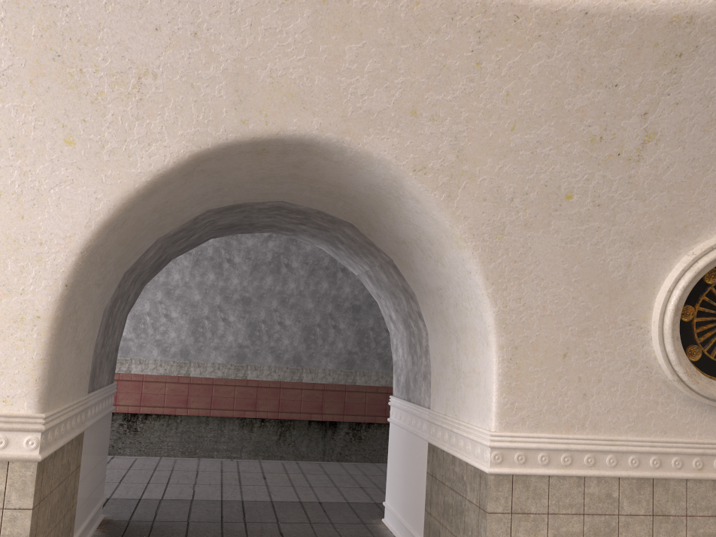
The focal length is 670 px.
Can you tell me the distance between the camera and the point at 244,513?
6.60m

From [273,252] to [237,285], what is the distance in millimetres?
920

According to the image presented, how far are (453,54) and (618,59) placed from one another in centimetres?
91

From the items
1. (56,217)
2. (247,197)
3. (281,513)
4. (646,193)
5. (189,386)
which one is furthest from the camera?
(189,386)

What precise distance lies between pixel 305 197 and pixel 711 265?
2.87 m

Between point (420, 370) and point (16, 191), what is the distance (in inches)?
140

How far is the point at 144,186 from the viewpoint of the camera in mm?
3677

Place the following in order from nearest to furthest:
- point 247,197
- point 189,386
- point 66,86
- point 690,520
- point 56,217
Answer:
point 66,86
point 56,217
point 690,520
point 247,197
point 189,386

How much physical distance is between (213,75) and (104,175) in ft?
2.70

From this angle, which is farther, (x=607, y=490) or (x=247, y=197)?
(x=247, y=197)

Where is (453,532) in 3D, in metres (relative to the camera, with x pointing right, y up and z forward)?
(0.68, -1.88, 4.77)

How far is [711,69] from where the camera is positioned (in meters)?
3.68

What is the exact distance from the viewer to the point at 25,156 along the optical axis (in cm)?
352

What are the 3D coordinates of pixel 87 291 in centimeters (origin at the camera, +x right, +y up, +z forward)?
(-173, -15, 426)

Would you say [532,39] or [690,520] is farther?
[690,520]

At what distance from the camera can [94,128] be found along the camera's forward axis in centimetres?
350

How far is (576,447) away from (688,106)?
221cm

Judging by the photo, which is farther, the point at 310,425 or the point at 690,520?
the point at 310,425

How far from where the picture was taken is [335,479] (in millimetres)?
8504

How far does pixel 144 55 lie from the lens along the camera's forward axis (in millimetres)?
3336

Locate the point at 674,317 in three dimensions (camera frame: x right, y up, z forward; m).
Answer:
(2.06, -0.32, 4.35)

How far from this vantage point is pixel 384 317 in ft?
22.6

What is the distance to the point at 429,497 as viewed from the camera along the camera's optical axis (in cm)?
534
